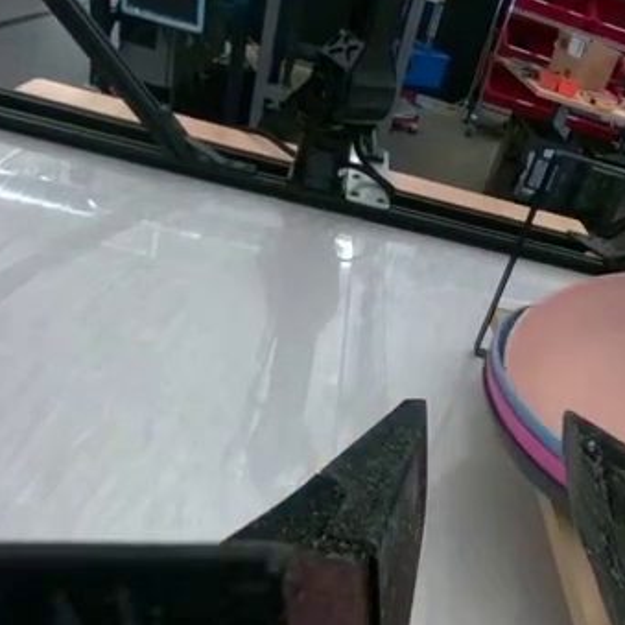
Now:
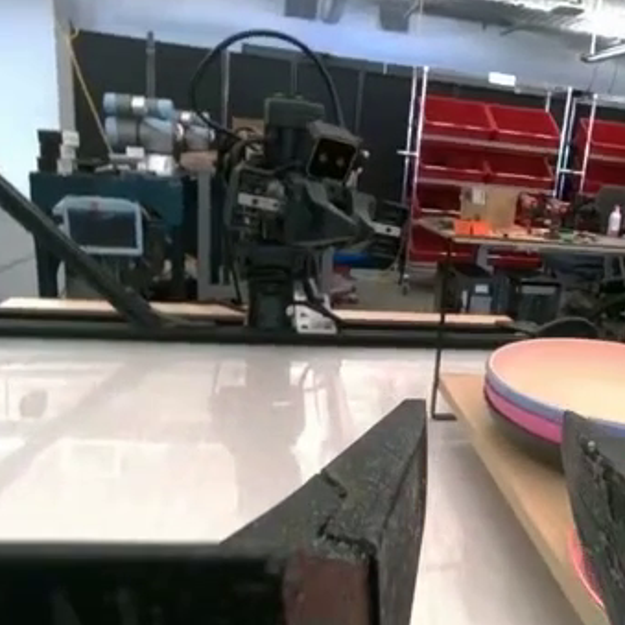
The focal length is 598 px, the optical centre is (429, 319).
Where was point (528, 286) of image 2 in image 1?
[599, 163]
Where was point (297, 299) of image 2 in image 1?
[352, 161]
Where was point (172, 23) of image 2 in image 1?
out of view
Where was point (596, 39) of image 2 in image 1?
out of view
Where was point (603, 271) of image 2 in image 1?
out of view
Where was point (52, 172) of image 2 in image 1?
out of view
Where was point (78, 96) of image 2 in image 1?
out of view
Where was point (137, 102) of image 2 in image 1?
out of view
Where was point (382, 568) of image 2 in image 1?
on the gripper
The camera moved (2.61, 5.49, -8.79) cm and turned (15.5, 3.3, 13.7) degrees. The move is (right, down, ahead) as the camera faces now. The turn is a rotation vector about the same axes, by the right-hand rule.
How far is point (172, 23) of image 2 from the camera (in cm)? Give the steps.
In image 1: out of view, so can't triangulate
Depth by eye ≈ 393.2 cm
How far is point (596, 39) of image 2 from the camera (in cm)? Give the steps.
In image 1: out of view, so can't triangulate
Depth by eye ≈ 470.4 cm
